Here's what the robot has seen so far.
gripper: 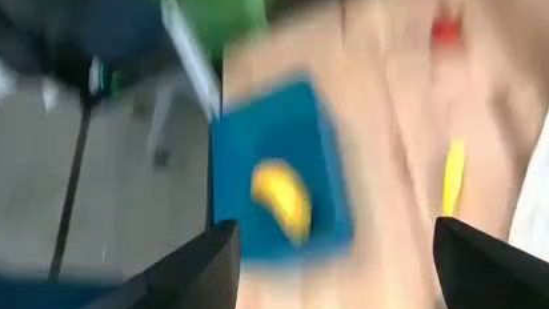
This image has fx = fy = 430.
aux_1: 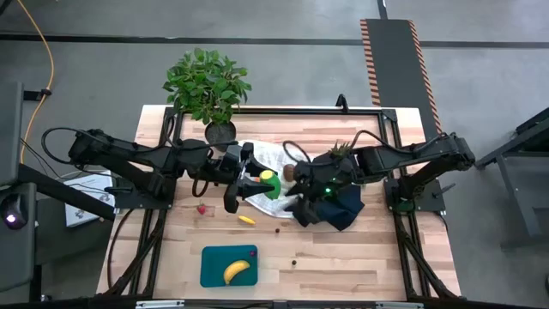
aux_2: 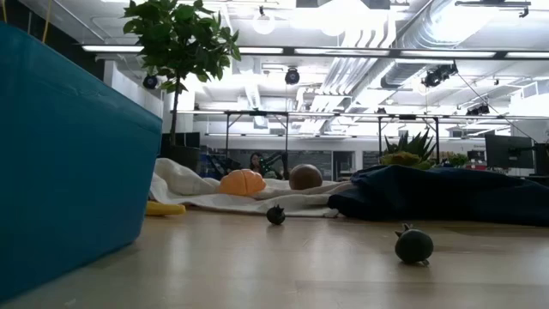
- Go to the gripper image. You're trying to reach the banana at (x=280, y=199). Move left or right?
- Left.
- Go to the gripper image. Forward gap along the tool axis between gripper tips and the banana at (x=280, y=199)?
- Approximately 11.9 inches.
